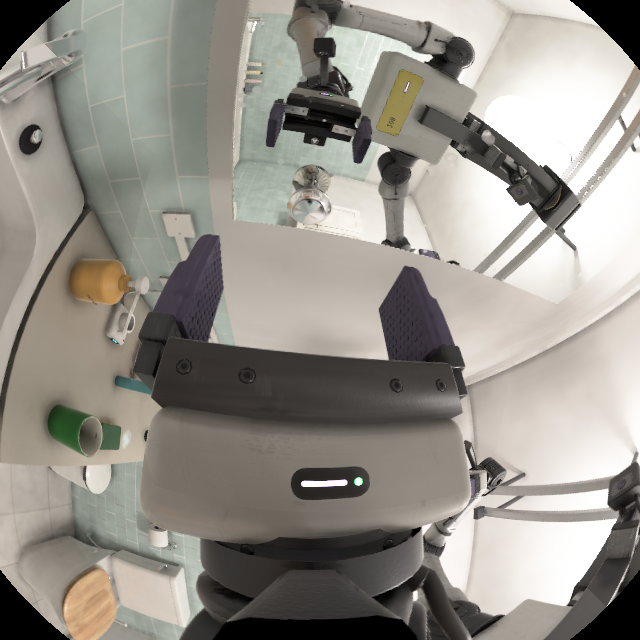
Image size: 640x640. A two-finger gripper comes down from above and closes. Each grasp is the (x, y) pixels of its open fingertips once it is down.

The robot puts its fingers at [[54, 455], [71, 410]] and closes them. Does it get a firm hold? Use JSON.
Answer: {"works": false, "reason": "slips"}

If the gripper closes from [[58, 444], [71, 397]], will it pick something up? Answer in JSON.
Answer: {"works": false, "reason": "slips"}

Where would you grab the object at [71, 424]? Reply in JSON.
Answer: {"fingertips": [[75, 454], [85, 409]]}

